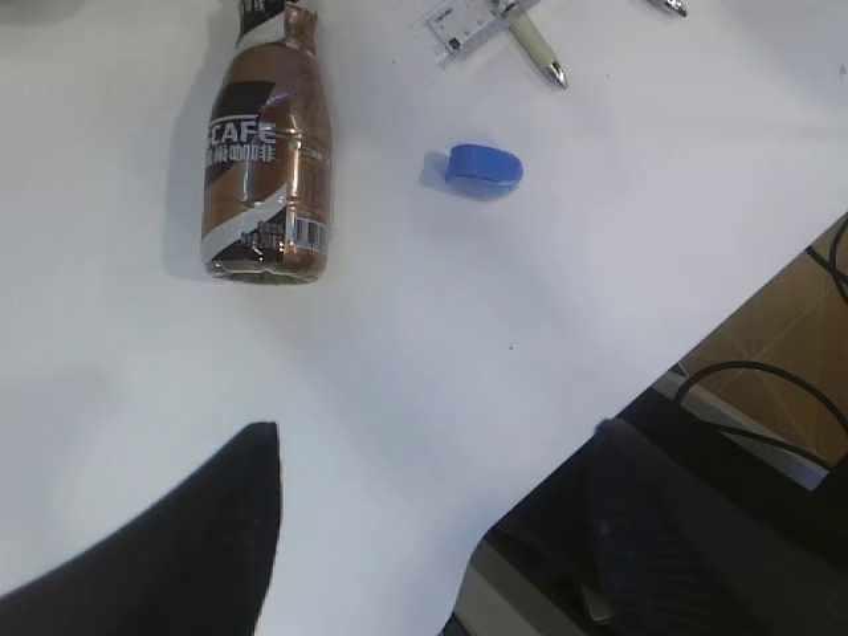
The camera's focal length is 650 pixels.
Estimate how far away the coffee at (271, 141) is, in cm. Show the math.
True size ~ 5.7 cm
Opposite edges: (207, 138), (331, 144)
Size in pixels = sqrt((331 - 207)**2 + (144 - 138)**2) = 124 px
Depth = focal length * true size / size in pixels = 650 * 5.7 / 124 = 29.9 cm
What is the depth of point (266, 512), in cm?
10.9
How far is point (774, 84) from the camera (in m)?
0.414
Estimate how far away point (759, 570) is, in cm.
7.3
